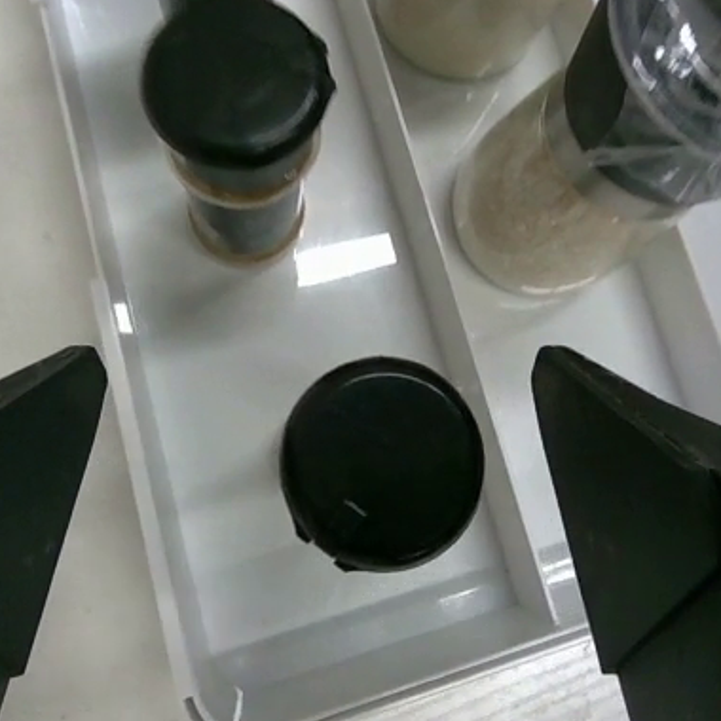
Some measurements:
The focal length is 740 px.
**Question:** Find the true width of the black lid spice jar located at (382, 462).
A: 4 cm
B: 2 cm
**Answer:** A

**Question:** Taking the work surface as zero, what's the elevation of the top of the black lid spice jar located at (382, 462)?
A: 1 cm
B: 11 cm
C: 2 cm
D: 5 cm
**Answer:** B

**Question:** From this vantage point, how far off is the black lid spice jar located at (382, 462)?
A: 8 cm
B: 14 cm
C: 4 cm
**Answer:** B

